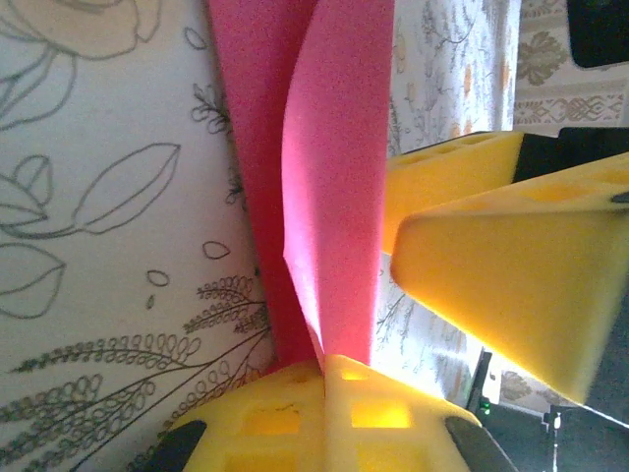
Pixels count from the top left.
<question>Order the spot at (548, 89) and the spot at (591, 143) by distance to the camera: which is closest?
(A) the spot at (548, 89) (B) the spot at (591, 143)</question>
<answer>B</answer>
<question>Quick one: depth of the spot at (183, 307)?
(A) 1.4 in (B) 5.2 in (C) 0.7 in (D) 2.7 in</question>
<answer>D</answer>
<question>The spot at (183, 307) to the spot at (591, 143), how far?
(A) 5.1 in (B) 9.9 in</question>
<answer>A</answer>
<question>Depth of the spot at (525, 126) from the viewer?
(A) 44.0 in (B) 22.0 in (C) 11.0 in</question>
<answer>B</answer>
